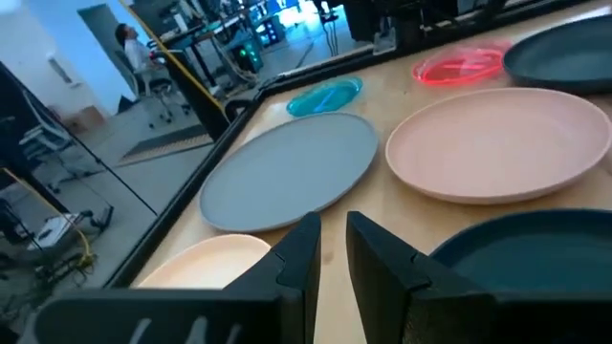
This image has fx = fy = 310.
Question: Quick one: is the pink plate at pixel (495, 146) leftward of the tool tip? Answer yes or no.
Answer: no

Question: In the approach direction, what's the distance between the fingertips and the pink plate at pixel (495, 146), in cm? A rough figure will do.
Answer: 23

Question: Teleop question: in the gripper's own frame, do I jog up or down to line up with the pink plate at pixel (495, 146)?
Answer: down

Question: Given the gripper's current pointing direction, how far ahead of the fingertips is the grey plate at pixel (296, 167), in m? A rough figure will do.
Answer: 0.32

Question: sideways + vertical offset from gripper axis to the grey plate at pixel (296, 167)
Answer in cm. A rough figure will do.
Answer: left: 3, down: 8

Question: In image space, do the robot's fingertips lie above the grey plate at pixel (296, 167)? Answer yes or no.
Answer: no

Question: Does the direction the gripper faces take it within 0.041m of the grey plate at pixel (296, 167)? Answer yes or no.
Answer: no

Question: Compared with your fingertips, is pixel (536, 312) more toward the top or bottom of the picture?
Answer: bottom

